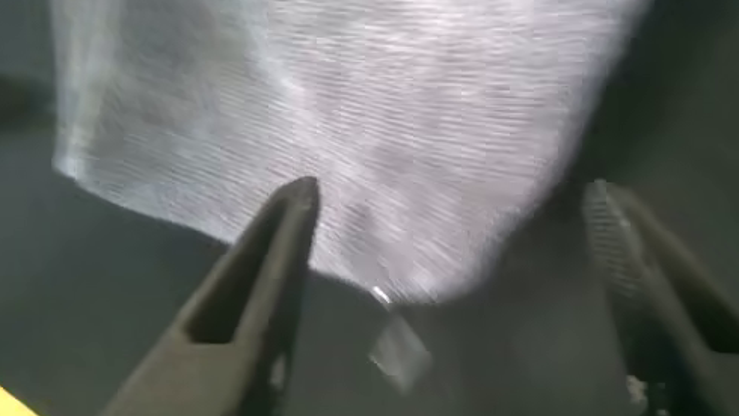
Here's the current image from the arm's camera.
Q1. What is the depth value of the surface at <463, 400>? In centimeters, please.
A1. Approximately 21.9 cm.

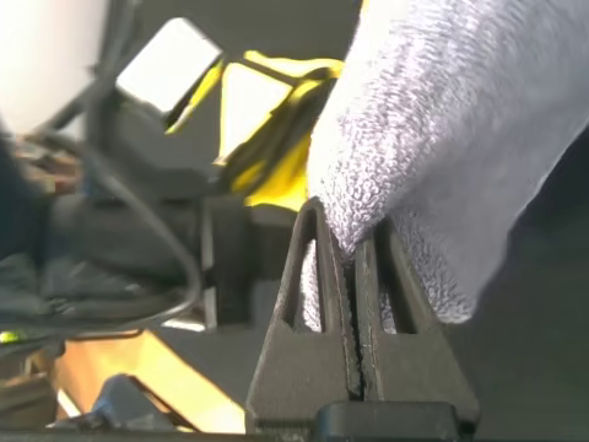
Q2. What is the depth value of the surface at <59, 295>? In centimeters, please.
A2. Approximately 17.2 cm.

